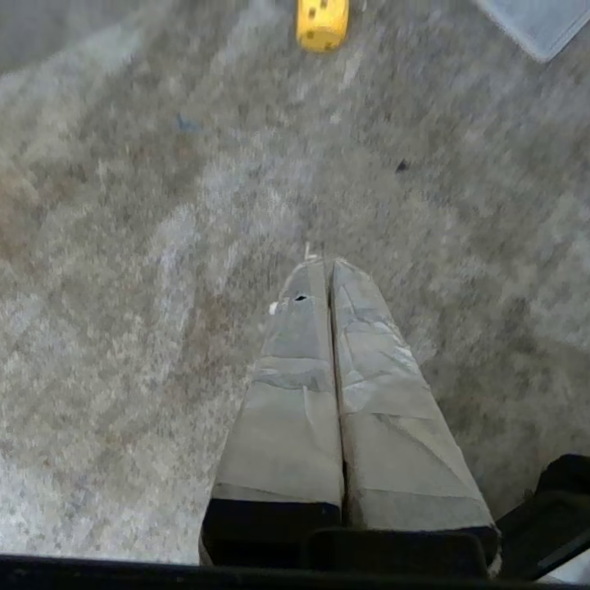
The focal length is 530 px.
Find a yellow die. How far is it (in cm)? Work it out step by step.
Location: (324, 34)
Opposite edges: (297, 26), (347, 26)
Apparent size = 347 − 297 = 50 px
Physical size ≈ 5.0 cm
Depth = focal length × physical size / apparent size = 530 × 5.0 / 50 = 53.0 cm
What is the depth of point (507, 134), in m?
0.572
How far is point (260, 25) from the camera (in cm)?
56.6
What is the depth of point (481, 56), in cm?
57.2
